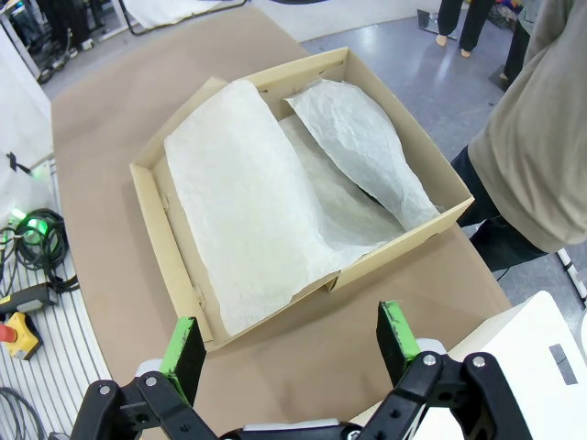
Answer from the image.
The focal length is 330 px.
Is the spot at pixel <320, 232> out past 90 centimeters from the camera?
nope
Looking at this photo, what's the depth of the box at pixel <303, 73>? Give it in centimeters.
around 51.2 centimeters
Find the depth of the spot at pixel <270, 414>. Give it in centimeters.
around 39.7 centimeters
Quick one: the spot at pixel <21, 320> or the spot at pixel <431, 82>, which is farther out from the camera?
the spot at pixel <431, 82>
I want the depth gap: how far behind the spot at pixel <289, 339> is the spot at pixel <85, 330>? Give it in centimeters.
around 12.6 centimeters
